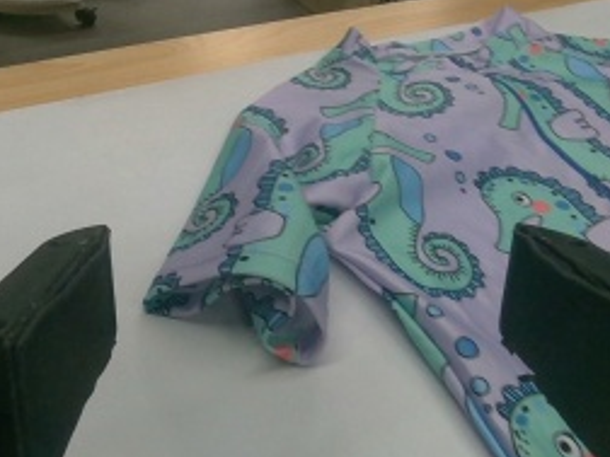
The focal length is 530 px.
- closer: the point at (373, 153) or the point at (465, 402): the point at (465, 402)
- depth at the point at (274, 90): 0.318 m
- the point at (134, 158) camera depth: 0.266 m
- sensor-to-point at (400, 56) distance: 0.358 m
